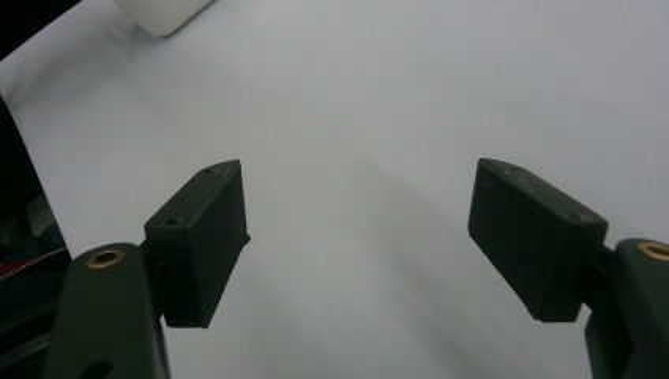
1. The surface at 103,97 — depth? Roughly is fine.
32 centimeters
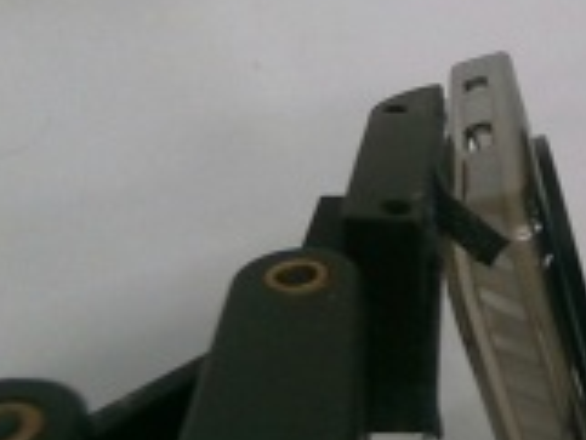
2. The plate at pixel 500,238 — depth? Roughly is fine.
9 centimeters
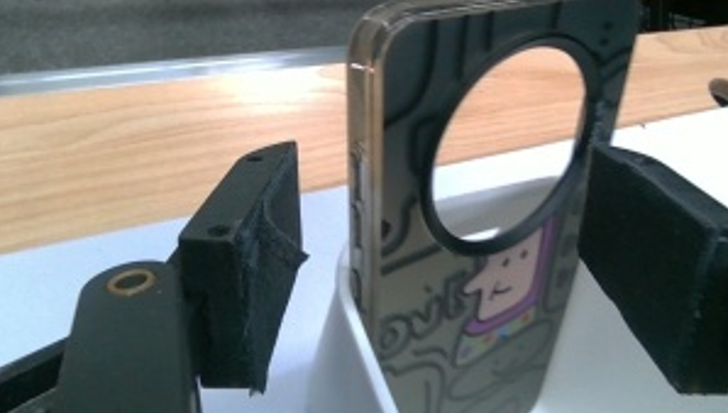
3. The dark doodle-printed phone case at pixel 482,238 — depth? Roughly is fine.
13 centimeters
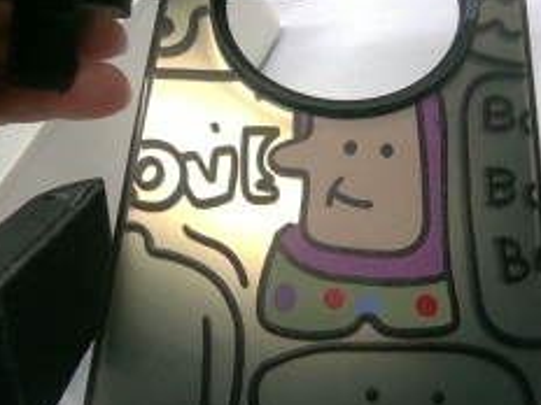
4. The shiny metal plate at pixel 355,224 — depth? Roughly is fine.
9 centimeters
